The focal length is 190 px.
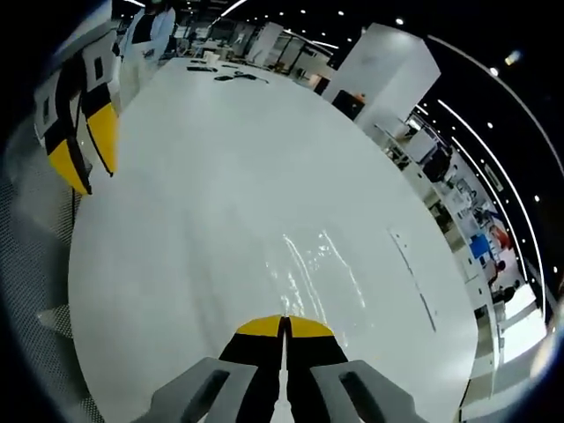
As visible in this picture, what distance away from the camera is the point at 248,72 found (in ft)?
2.91

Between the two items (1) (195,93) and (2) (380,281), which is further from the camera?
(1) (195,93)

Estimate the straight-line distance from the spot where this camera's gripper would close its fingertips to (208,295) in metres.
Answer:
0.10

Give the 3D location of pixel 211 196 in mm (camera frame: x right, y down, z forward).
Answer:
(-98, -41, 239)

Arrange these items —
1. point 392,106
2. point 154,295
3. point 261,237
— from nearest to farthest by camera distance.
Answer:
point 154,295, point 261,237, point 392,106

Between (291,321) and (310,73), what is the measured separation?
6909 mm

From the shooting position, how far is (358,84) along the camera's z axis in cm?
208.0

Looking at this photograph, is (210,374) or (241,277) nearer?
(210,374)

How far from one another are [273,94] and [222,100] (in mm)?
352

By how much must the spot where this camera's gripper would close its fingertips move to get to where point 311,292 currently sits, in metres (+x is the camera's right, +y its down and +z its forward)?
(0.025, 0.027, 0.096)

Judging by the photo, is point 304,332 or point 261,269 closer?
point 304,332

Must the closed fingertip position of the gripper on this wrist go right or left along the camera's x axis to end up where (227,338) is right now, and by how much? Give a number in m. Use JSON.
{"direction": "left", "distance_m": 0.065}

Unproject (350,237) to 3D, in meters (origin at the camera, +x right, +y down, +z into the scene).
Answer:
(0.122, 0.019, 0.322)

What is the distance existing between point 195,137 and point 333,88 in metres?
3.24

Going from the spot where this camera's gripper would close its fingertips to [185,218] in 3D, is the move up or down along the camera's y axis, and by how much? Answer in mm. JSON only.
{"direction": "up", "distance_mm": 65}

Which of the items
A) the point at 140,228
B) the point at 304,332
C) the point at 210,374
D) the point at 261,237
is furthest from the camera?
the point at 261,237

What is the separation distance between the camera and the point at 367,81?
1.95 meters

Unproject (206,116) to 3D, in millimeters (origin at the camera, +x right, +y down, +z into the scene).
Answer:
(-180, -260, 355)

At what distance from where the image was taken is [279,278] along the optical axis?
216 millimetres

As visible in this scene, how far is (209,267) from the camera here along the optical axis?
7.35 inches

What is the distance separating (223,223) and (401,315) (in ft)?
1.14

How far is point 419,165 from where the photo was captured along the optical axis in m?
2.27

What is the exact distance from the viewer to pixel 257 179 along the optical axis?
30.0 centimetres

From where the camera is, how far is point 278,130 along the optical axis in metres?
0.45

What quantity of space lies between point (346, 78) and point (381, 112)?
0.81 meters

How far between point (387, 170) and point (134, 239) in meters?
0.92

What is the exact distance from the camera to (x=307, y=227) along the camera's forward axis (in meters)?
0.29
